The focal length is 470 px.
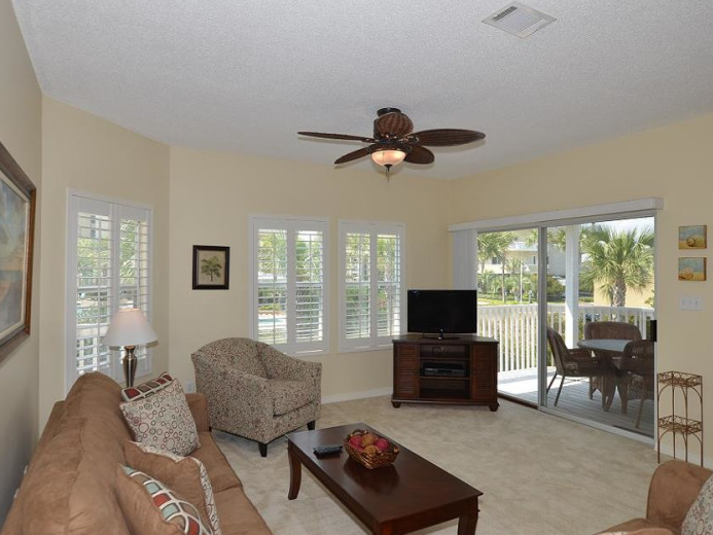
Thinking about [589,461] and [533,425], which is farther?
[533,425]

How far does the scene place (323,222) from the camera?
5.57 m

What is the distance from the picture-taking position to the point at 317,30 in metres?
2.51

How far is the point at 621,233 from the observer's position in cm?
463

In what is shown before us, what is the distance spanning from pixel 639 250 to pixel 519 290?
149 centimetres

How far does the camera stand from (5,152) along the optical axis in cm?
191

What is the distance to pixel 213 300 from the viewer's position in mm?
4915

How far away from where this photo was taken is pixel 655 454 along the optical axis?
4098 millimetres

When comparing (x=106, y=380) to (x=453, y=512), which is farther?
(x=106, y=380)

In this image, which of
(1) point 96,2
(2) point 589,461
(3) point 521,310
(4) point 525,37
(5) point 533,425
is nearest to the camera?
(1) point 96,2

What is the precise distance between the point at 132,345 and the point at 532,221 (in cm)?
426

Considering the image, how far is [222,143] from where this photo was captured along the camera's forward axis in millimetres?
4656

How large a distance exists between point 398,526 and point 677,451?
126 inches

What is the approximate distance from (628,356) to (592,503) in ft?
6.23

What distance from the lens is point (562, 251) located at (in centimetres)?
518

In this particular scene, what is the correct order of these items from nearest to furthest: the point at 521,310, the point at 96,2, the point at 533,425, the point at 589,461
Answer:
1. the point at 96,2
2. the point at 589,461
3. the point at 533,425
4. the point at 521,310

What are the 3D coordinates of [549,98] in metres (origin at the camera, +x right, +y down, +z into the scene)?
(1.44, -1.26, 3.52)

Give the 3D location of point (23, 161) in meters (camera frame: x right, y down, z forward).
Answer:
(-1.96, -0.62, 2.66)

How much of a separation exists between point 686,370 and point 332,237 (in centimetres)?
369

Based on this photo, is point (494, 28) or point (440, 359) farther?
point (440, 359)

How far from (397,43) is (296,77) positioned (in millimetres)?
770

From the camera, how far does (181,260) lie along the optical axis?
477cm

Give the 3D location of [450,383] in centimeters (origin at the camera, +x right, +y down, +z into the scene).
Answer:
(110, 136, 553)
